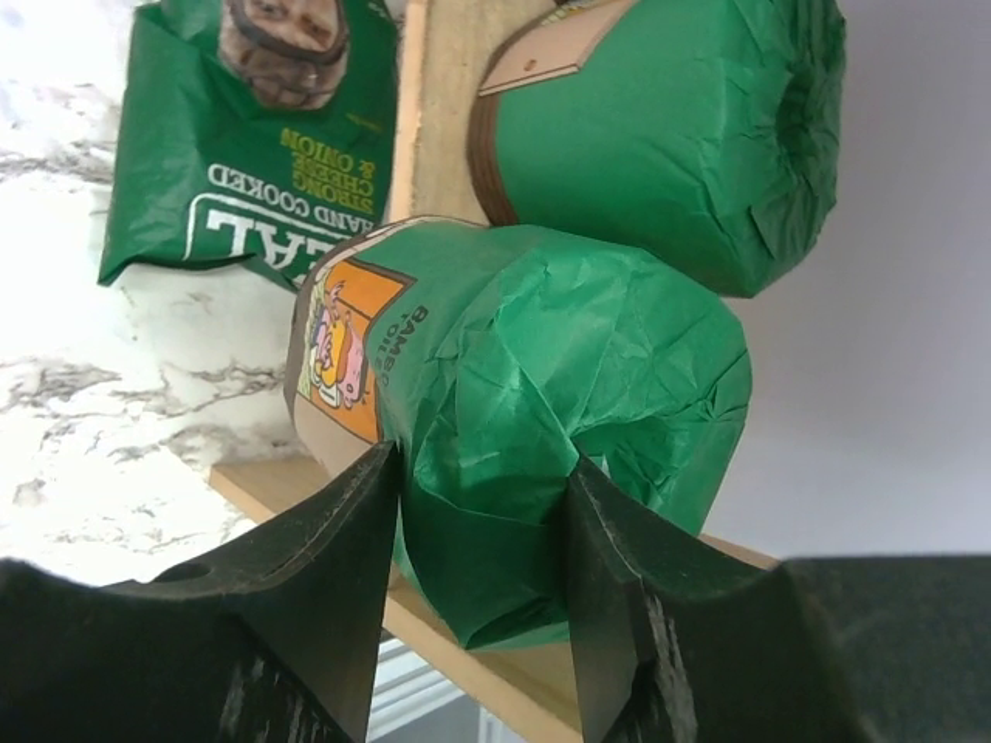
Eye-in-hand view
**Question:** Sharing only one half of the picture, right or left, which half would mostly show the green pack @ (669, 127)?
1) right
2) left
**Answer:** 1) right

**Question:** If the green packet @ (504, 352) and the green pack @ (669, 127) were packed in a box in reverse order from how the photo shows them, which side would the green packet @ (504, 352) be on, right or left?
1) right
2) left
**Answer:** 1) right

